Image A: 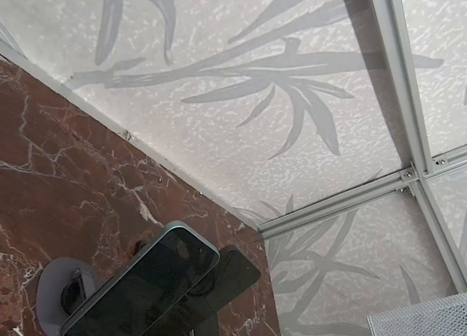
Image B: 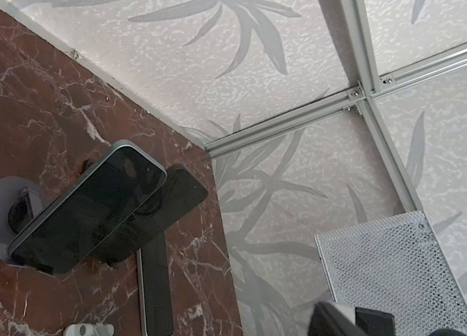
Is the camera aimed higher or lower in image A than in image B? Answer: higher
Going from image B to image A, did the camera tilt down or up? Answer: up
